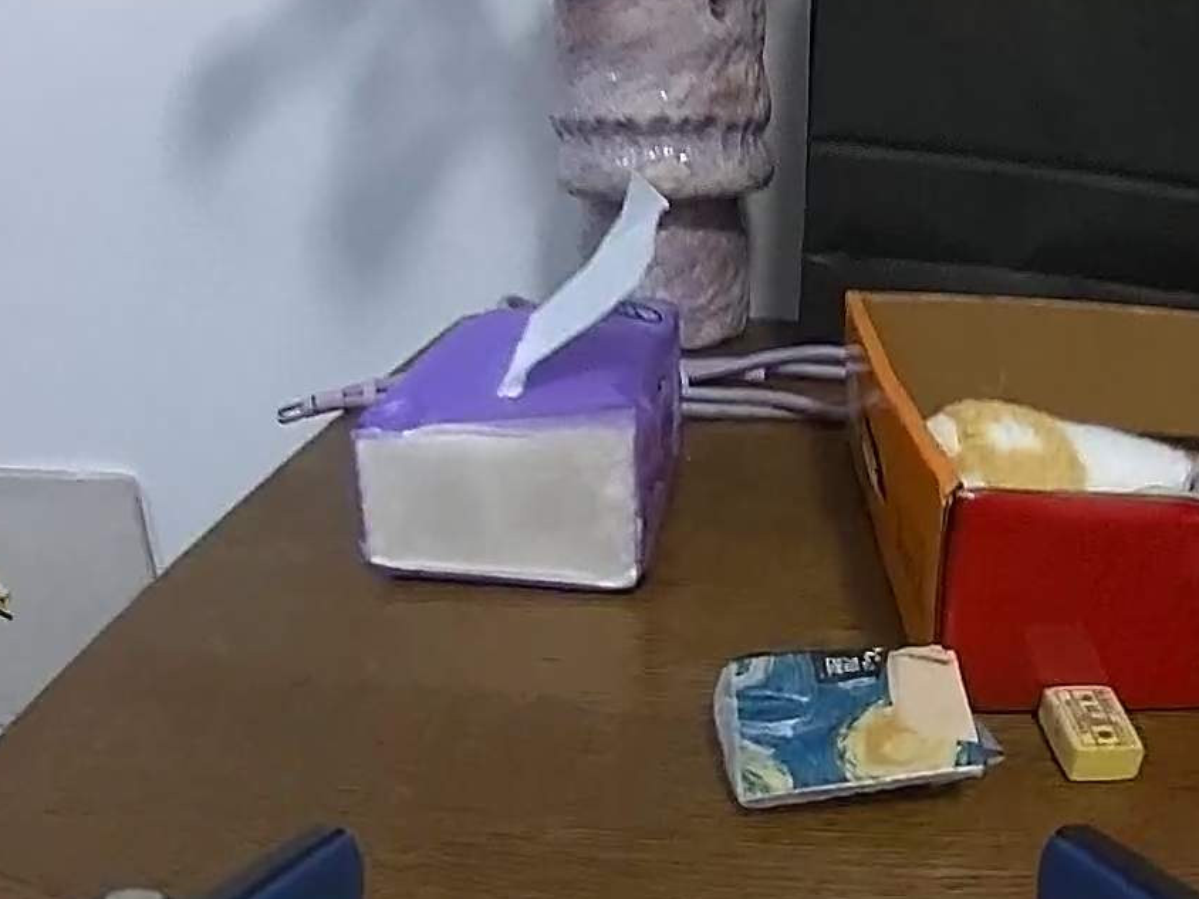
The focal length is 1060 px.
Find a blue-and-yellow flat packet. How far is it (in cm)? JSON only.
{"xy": [848, 726], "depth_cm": 27.7}
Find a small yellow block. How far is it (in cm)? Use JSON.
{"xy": [1091, 732], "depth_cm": 28.2}
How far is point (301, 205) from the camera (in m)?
0.733
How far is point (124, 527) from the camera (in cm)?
89.1
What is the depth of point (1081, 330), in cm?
47.7
